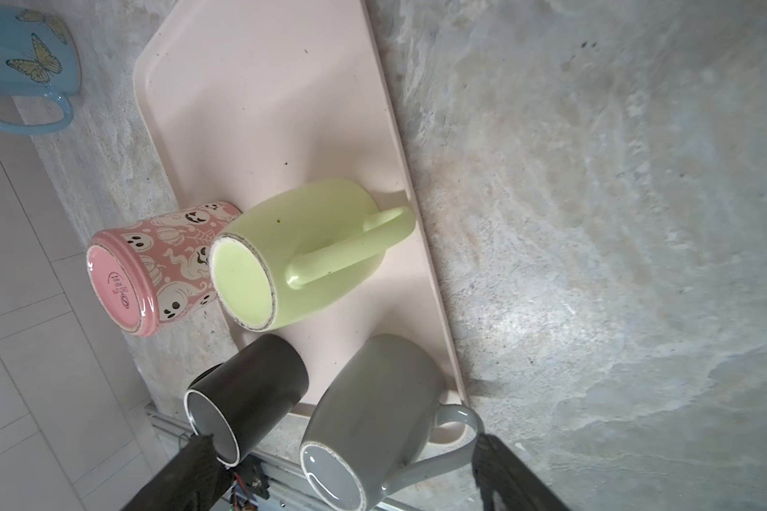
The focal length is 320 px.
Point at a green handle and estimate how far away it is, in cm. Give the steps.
Position in the image: (389, 225)
Opposite edges: (287, 283), (412, 212)
Size in pixels = √((412 - 287)² + (283 - 212)²) = 144 px
True size ≈ 8.5 cm
Depth = focal length · true size / size in pixels = 320 · 8.5 / 144 = 18.9 cm
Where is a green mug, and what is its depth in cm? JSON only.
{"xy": [306, 245], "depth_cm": 18.1}
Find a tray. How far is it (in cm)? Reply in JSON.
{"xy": [261, 93], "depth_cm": 26.1}
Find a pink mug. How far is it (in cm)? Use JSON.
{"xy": [146, 260], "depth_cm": 24.1}
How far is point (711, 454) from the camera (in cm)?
17.7
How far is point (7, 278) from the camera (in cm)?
59.4
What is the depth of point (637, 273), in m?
0.169
